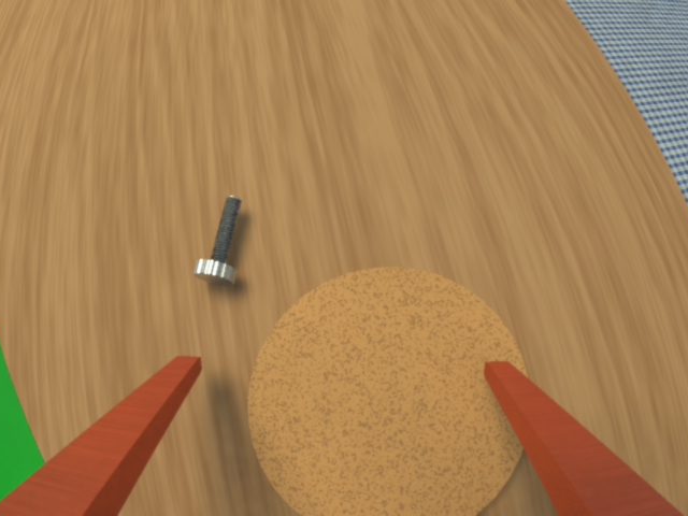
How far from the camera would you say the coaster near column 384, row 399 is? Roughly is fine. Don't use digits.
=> Thirteen centimetres
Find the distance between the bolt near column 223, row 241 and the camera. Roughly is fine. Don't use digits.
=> Fifteen centimetres
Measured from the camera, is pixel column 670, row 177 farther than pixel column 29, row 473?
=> Yes
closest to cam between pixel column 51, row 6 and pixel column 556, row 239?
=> Pixel column 556, row 239
